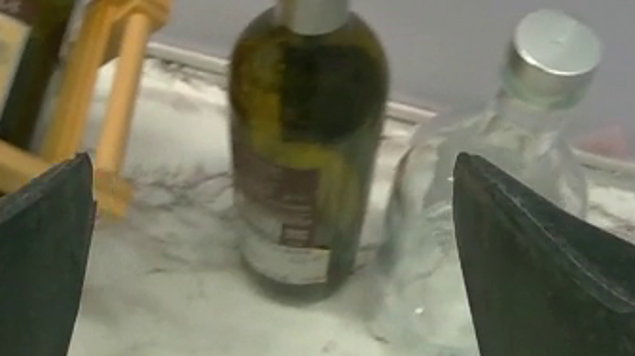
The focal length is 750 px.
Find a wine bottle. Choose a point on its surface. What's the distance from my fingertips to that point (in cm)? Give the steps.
Where the fingertips would meet: at (270, 175), depth: about 14.9 cm
Wine bottle: at (308, 63), depth: about 30.0 cm
Ahead = object depth - fingertip depth = 30.0 - 14.9 = 15.1 cm
Right of the fingertips: about 0.9 cm
Down from the fingertips: about -2.5 cm
Distance = sqrt(ahead^2 + right^2 + down^2) = sqrt(15.1^2 + 0.9^2 + (-2.5)^2) = 15.3 cm
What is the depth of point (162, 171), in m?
0.511
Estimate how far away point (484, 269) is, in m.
0.123
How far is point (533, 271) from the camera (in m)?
0.097
